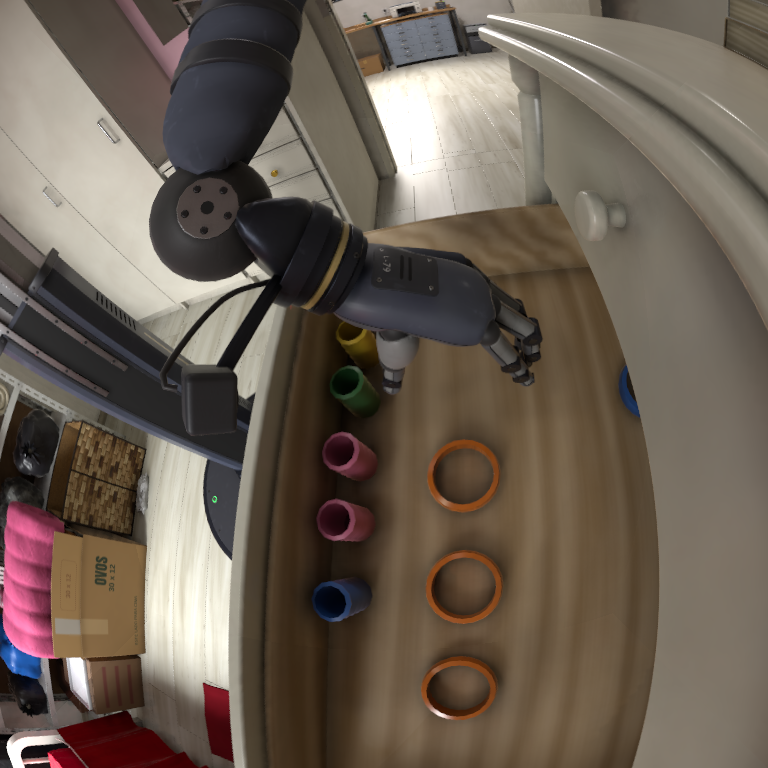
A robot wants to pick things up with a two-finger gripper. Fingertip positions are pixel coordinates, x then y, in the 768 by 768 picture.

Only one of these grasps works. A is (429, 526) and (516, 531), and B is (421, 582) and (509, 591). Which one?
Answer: B

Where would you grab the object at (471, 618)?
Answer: [[425, 566], [505, 604]]

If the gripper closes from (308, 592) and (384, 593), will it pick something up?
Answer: No

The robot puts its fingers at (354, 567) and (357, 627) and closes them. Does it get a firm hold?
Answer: Yes

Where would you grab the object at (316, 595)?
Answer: [[350, 628], [352, 567]]

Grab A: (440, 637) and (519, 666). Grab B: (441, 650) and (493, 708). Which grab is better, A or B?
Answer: B

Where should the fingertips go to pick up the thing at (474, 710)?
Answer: [[416, 677], [504, 691]]

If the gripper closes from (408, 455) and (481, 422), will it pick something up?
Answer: No

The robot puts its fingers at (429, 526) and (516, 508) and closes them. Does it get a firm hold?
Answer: No

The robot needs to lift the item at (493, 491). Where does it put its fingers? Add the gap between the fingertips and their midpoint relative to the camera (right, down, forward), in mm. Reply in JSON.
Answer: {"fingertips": [[424, 494], [504, 458]], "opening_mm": 90, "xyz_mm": [82, 95, 331]}

